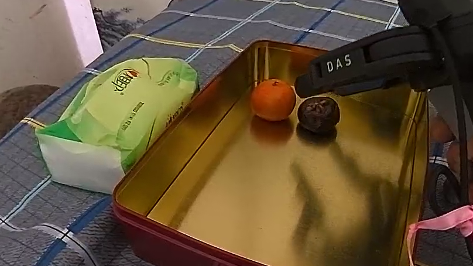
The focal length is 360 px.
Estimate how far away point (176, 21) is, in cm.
54.4
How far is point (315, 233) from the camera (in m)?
0.241
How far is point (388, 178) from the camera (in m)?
0.270
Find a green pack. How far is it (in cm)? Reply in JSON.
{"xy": [129, 103], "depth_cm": 26.6}
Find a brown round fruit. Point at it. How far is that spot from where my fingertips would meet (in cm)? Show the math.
Where the fingertips would meet: pixel (222, 262), depth ≈ 13.1 cm
Brown round fruit: pixel (318, 113), depth ≈ 30.1 cm
Ahead = object depth − fingertip depth = 30.1 − 13.1 = 17.0 cm
Right of the fingertips ≈ 8.2 cm
Down from the fingertips ≈ -8.2 cm
Straight-line distance = √(ahead² + right² + down²) = √(17.0² + 8.2² + (-8.2)²) = 20.6 cm
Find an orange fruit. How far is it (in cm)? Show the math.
Location: (272, 98)
Edges: (250, 100), (295, 100)
Size in the image = 295 − 250 = 45 px
Real size ≈ 4.0 cm
Depth = focal length × real size / size in the image = 360 × 4.0 / 45 = 32.0 cm
